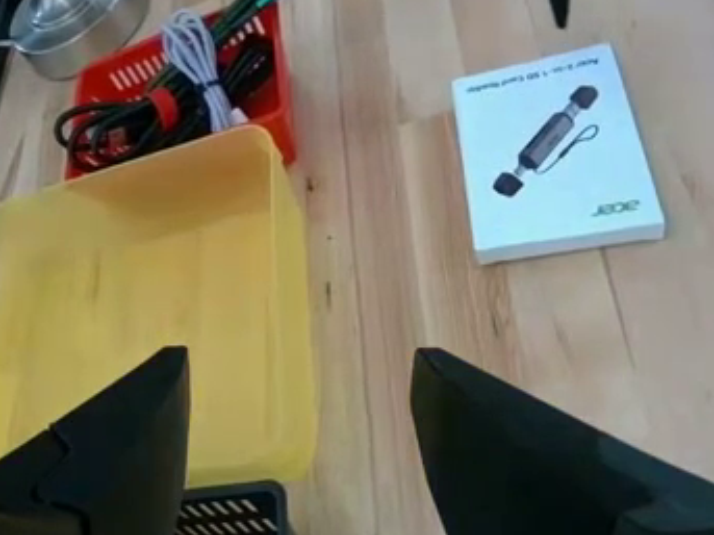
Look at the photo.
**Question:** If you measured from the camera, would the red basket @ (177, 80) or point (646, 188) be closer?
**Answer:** point (646, 188)

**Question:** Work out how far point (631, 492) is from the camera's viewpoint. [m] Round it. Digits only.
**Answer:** 0.07

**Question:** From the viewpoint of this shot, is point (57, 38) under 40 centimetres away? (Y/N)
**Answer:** N

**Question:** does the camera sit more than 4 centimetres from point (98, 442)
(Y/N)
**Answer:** Y

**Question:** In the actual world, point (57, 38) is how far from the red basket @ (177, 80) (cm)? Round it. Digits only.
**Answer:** 18

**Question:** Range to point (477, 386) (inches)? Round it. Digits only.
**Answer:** 4

